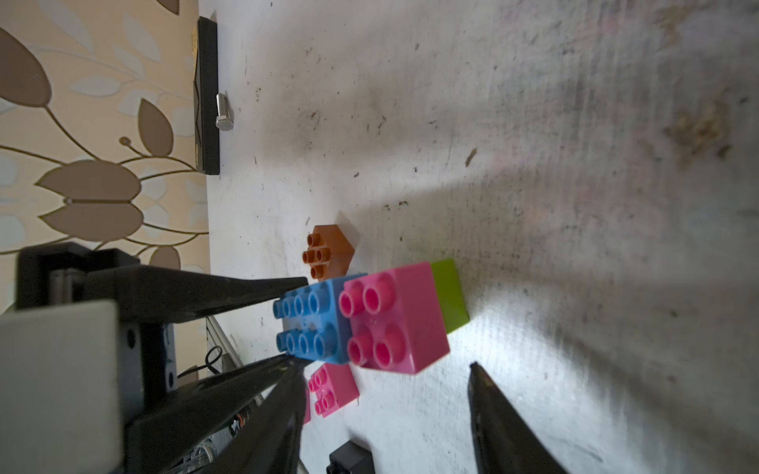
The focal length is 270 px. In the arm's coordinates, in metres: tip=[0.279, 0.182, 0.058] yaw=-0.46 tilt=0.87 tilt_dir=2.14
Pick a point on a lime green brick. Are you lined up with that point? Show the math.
Lime green brick: at (450, 295)
Going straight down, the gripper lands at: (465, 336)
Error right in the picture ≈ -0.003 m
Error up in the picture ≈ 0.020 m
Picture right, in the arm's axes = (cos(yaw), sin(yaw)) = (cos(-0.46), sin(-0.46)) = (0.896, -0.444)
Picture up, in the arm's axes = (-sin(yaw), cos(yaw)) = (0.444, 0.896)
Move = error right × picture right + error up × picture up = -0.003 × (0.896, -0.444) + 0.020 × (0.444, 0.896) = (0.006, 0.019) m
Goal = tip + move = (0.279, 0.182) + (0.006, 0.019) = (0.285, 0.201) m
Length of the move = √(0.006² + 0.019²) = 0.01992 m
Lined up (within 0.02 m)? 0.01992 < 0.02, so yes
